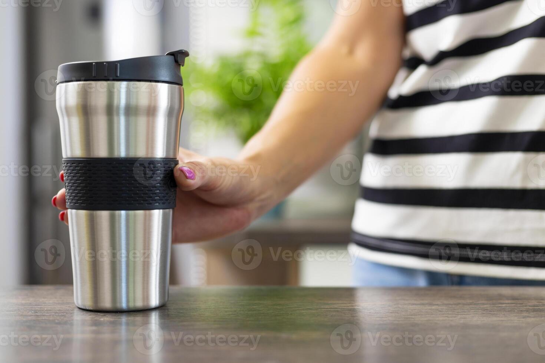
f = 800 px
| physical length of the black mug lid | 9cm |
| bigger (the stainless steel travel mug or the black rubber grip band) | The stainless steel travel mug |
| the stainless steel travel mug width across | 8cm |
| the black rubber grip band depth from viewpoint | 56cm |
